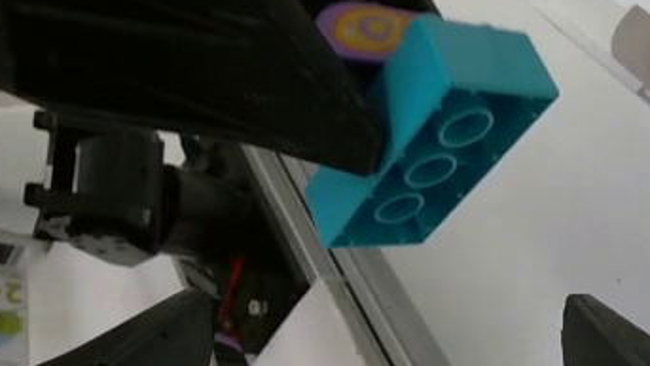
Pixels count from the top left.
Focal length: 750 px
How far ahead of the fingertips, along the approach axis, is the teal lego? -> 3.4 centimeters more.
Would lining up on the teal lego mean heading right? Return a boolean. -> True
